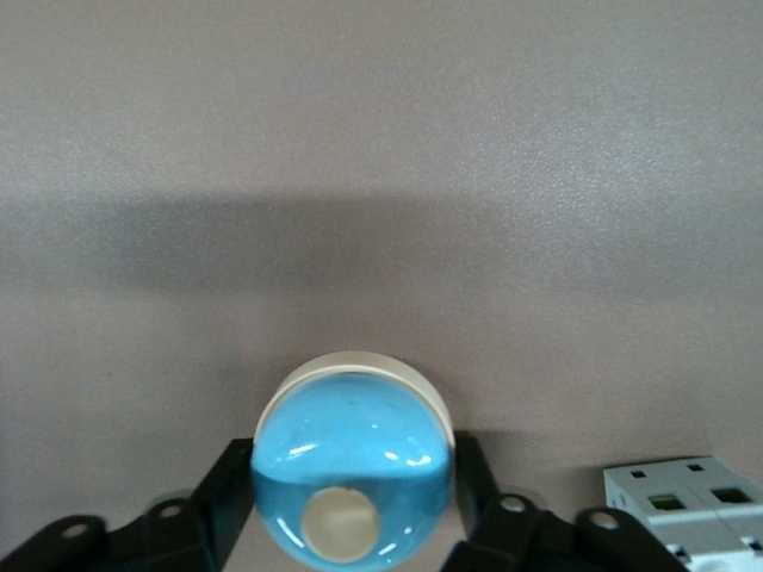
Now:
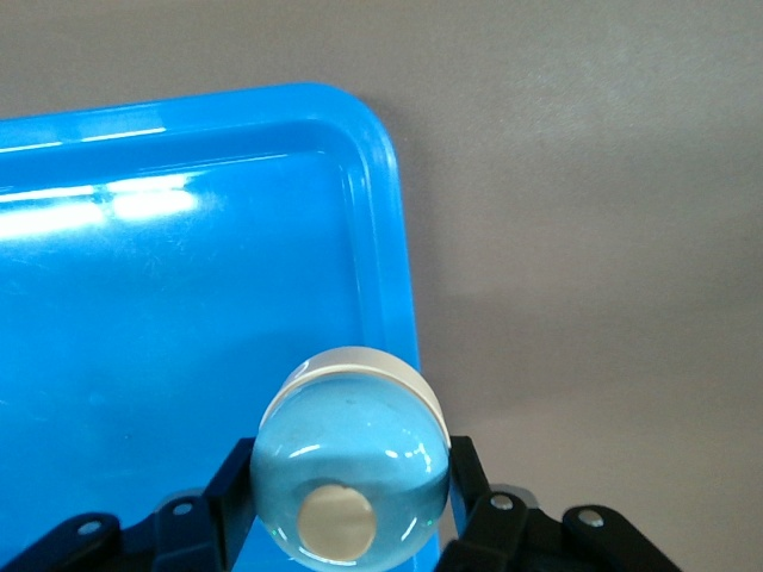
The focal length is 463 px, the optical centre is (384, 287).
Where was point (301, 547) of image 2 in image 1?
moved
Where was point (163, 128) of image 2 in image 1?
out of view
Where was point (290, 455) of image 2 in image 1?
moved
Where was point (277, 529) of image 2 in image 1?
moved
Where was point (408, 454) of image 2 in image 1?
moved
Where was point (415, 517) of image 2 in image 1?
moved
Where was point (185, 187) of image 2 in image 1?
out of view
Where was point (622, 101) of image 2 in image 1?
[216, 341]
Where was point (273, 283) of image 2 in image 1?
out of view
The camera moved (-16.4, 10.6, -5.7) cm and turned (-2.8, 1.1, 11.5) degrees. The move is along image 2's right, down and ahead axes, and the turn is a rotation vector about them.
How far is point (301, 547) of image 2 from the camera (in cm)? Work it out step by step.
Match in image 1: it moved, so can't triangulate
Depth ≈ 11.9 cm
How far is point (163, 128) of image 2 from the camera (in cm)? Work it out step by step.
Match in image 1: out of view, so can't triangulate
Depth ≈ 17.9 cm
